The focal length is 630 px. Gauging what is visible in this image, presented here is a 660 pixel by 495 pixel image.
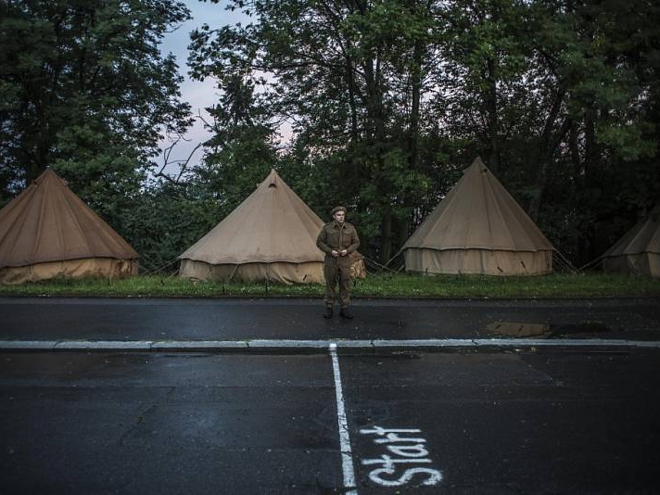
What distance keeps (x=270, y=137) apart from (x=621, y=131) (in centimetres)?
1195

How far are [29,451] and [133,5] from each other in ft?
67.1

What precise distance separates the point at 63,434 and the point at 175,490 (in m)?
1.64

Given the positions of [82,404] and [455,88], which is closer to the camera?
[82,404]

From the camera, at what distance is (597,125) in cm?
1680

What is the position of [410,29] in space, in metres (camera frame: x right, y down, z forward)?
(2.12, -5.77, 16.68)

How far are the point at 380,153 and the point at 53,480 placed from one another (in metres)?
18.0

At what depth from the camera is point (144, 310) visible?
39.4ft

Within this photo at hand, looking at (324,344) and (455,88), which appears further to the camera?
(455,88)

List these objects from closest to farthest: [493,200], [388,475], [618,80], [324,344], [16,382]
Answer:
[388,475] < [16,382] < [324,344] < [618,80] < [493,200]

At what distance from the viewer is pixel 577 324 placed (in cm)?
1070

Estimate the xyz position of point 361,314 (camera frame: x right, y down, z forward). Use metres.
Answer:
(0.58, 1.23, 11.53)

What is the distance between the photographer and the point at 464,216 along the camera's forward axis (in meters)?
19.0

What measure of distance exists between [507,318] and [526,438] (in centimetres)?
622

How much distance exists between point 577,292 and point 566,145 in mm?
11625

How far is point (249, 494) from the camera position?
419cm

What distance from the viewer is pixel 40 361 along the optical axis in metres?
8.19

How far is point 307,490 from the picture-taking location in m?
4.27

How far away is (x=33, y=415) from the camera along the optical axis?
5827mm

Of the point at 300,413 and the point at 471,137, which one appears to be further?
the point at 471,137

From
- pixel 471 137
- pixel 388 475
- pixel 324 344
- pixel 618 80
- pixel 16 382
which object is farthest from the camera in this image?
pixel 471 137

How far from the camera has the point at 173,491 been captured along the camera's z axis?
4.24m

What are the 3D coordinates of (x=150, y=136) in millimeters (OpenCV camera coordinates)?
(-7326, -4525, 25547)
